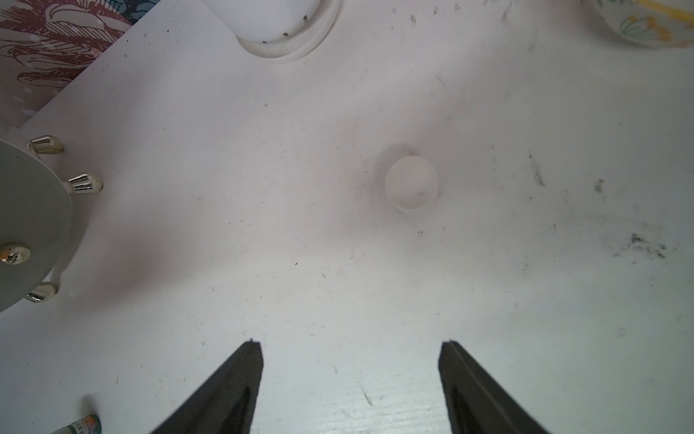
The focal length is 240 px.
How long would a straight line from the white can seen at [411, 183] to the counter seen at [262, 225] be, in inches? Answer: That's roughly 5.7 in.
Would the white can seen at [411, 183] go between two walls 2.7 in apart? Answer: yep
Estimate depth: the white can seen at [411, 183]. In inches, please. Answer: Roughly 6.1 in from the viewpoint.
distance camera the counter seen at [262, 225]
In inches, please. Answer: It's roughly 9.1 in from the lens.
